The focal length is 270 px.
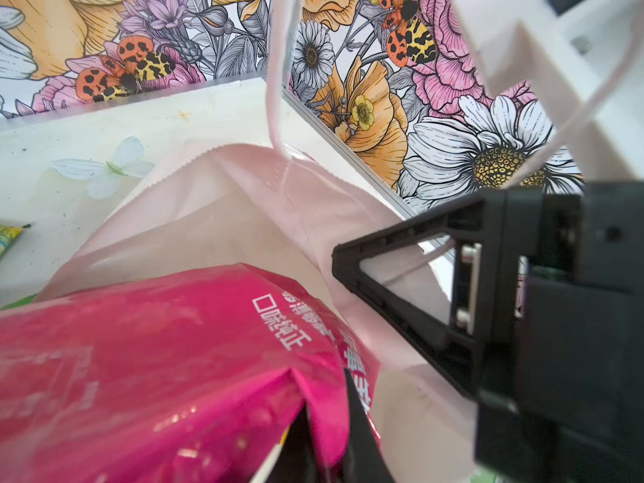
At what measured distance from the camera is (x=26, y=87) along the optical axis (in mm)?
381

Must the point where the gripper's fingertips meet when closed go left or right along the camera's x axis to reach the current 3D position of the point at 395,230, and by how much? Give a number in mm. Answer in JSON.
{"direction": "right", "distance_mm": 29}

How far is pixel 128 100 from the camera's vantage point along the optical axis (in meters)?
0.455

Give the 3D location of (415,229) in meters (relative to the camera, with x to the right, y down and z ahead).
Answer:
(0.038, -0.005, 0.108)

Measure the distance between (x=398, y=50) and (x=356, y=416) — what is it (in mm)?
535

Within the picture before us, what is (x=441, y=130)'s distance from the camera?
1.534 feet

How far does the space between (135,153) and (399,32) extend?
45.5 cm

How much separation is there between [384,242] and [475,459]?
73 millimetres

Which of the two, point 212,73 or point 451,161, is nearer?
point 451,161

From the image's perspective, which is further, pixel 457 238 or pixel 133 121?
pixel 133 121

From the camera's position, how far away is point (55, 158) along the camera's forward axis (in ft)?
1.192

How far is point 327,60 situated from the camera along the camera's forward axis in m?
0.561

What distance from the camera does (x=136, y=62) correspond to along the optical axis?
0.450 m

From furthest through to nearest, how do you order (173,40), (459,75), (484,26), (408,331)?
(173,40)
(459,75)
(408,331)
(484,26)

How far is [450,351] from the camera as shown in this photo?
0.096m

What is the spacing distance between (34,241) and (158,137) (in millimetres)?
204

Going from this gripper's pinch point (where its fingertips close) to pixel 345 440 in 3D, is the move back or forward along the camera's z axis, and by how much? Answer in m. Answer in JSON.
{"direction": "back", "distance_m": 0.030}

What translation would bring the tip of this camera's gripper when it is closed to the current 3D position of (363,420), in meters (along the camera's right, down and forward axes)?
(0.009, -0.004, -0.024)

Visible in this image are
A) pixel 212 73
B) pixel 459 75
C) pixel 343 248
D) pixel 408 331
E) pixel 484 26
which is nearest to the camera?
pixel 484 26

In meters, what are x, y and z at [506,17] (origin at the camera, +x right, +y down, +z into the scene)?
(0.057, -0.064, 0.079)

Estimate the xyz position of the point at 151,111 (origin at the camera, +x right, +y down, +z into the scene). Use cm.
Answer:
(-28.0, -20.0, 44.8)

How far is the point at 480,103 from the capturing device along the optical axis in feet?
1.337

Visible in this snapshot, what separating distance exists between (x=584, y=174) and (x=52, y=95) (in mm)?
606

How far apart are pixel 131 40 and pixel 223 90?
149mm

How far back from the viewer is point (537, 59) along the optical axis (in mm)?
78

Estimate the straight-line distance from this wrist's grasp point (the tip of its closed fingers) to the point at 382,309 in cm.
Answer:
4.0

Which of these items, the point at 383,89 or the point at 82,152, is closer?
the point at 82,152
